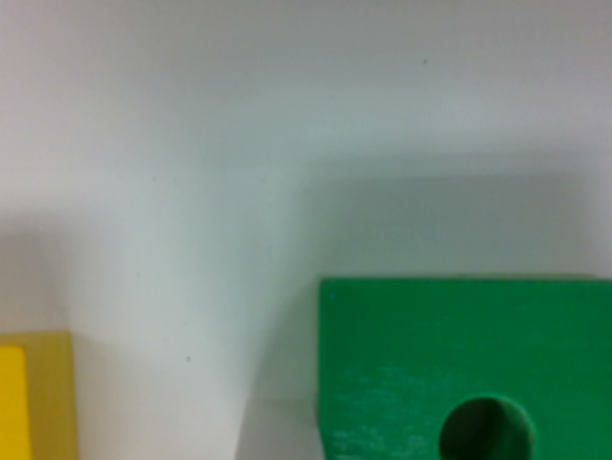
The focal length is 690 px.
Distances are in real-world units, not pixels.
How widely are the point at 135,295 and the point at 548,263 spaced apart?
0.10 metres

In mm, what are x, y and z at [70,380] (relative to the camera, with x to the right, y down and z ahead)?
(-51, 33, 151)

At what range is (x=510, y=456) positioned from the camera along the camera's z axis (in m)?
0.14

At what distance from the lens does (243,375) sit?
15.5cm

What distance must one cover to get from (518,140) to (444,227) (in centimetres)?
2.7

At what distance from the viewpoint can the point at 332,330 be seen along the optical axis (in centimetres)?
13.0

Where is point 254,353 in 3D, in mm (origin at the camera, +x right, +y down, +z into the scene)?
(-12, 28, 156)

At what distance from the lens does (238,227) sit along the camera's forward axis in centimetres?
15.6

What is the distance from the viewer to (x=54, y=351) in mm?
142

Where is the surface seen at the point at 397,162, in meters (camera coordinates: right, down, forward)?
(0.021, -0.015, 0.158)

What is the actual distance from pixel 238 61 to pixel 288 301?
0.182 feet

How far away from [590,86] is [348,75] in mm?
56

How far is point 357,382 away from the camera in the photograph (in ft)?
0.42

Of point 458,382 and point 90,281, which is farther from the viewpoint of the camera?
point 90,281

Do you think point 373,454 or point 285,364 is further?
point 285,364

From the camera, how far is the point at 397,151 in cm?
15.8

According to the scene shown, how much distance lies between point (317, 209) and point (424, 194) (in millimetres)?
25

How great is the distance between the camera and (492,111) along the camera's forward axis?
6.30 inches

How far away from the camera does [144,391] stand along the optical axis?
154 mm

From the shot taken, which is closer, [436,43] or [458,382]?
[458,382]

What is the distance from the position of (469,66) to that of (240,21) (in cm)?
5.3
